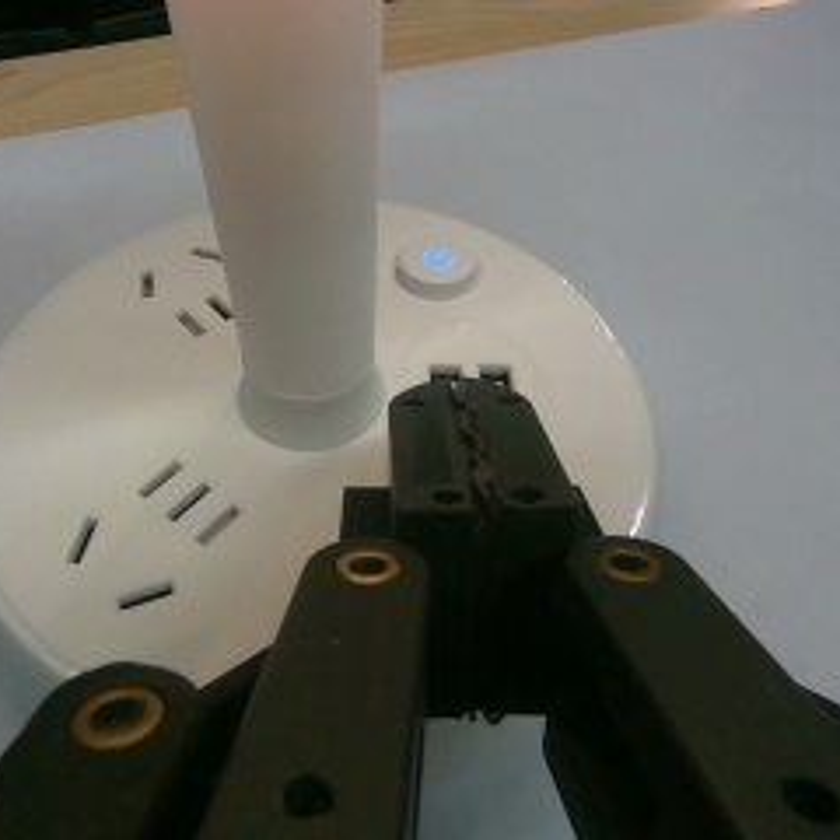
the round button at (435, 260)_width (centimeters) ... 1.6
camera depth of the round button at (435, 260) (centimeters) ... 14.8
